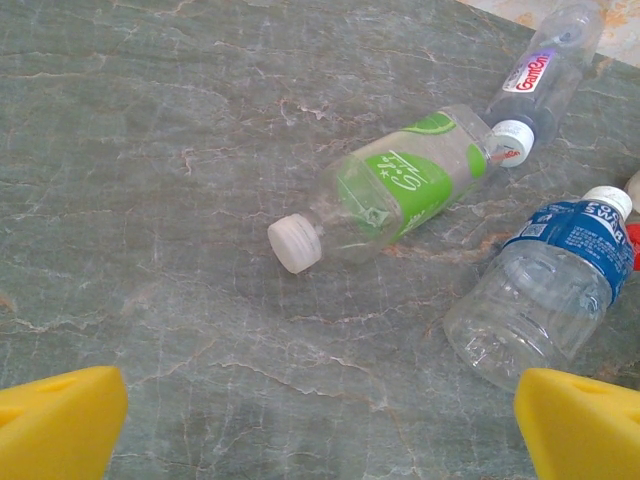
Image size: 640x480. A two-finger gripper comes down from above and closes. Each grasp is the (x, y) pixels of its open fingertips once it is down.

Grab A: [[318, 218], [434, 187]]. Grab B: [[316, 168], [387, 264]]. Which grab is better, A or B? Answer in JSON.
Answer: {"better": "B", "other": "too_narrow"}

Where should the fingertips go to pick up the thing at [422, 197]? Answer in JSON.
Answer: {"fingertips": [[345, 151], [421, 251]]}

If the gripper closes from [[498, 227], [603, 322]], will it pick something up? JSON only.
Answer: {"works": true}

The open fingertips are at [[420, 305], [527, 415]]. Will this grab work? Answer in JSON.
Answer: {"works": false, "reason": "slips"}

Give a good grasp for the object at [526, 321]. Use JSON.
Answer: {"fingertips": [[483, 237], [601, 332]]}

